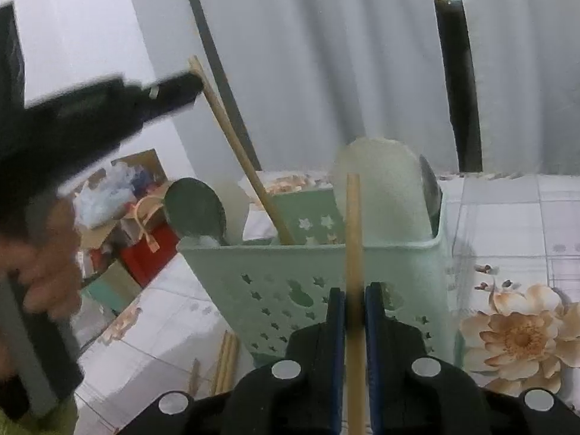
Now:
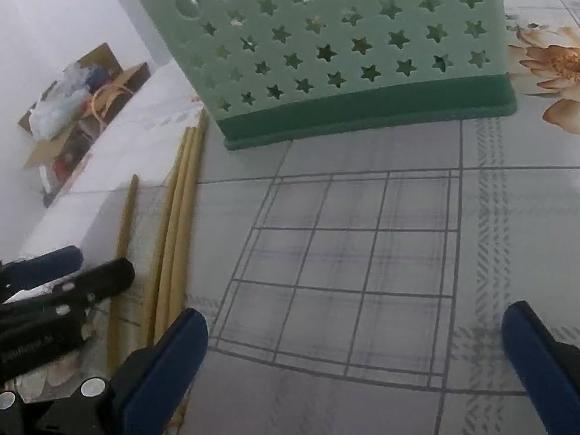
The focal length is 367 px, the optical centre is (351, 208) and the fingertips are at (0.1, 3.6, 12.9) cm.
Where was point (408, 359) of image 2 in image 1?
out of view
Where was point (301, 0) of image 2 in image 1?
[309, 317]
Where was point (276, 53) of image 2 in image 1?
[292, 335]
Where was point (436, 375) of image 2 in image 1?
out of view
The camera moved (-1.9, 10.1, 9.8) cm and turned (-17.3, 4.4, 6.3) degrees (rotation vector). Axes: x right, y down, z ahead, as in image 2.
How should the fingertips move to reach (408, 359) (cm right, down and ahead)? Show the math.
Match in image 1: out of view, so can't triangulate
Depth by eye ≈ 11.9 cm
Right of the camera ≈ 2.0 cm
Down from the camera ≈ 5.2 cm
Offset = (right, down, depth) − fingertips = (2.0, 5.2, 11.9) − (0.1, 3.6, 12.9) = (1.9, 1.6, -1.0) cm
Between the fingers? maybe
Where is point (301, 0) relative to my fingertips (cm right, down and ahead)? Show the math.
Match in image 1: (309, 317)
Lens distortion: too large to triangulate
Depth by eye ≈ 15.1 cm
Right of the camera ≈ -2.4 cm
Down from the camera ≈ -9.8 cm
Offset = (right, down, depth) − fingertips = (-2.4, -9.8, 15.1) − (0.1, 3.6, 12.9) = (-2.5, -13.4, 2.2) cm
Between the fingers? no
